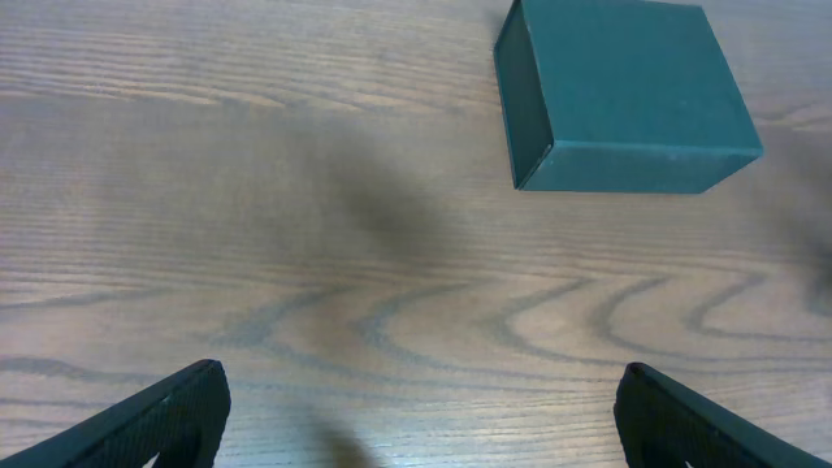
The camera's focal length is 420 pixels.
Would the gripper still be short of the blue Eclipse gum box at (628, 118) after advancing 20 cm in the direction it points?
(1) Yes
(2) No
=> 1
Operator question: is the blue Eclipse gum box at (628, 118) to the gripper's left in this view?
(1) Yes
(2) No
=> 2
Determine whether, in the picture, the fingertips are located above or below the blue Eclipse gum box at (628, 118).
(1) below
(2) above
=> 1
